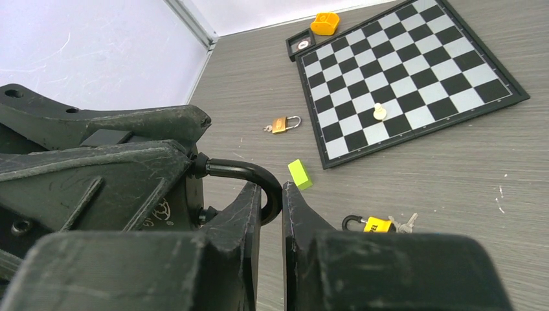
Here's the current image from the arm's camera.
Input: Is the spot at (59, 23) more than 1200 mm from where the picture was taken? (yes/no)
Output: no
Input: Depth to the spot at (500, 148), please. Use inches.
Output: about 15.7 in
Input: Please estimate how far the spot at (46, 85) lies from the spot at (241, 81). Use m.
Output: about 0.426 m
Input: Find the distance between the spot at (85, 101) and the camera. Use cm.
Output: about 64.9 cm
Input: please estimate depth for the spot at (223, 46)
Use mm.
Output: about 860 mm
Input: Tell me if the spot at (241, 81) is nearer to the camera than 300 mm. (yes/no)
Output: no
